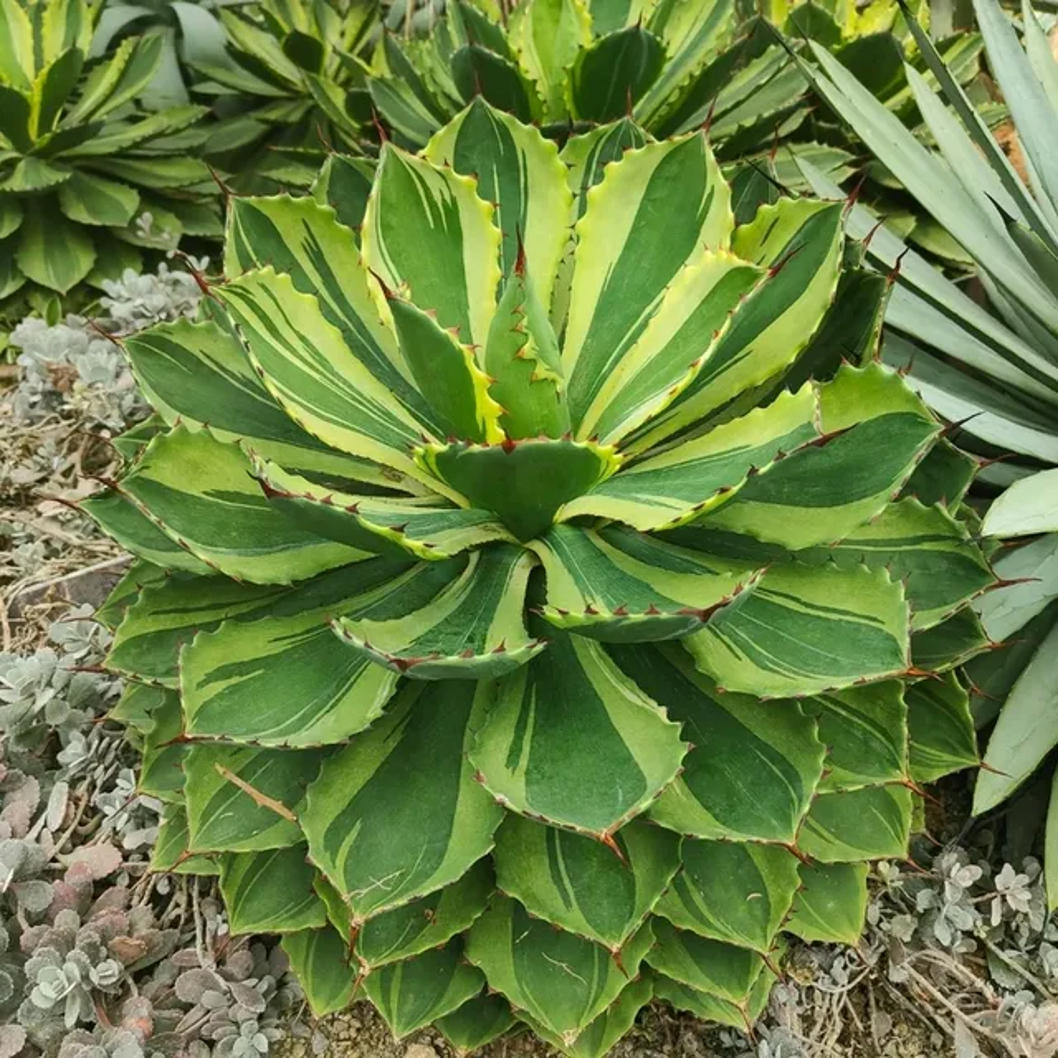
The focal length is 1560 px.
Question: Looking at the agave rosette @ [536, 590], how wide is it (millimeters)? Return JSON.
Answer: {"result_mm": 561}

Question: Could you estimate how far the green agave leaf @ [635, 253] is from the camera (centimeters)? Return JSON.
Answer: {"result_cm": 97.9}

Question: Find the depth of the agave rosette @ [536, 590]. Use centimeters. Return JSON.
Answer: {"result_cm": 93.8}

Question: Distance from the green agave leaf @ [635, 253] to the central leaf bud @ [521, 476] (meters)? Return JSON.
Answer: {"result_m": 0.204}

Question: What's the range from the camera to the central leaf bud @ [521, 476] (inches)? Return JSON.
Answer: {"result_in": 33.6}

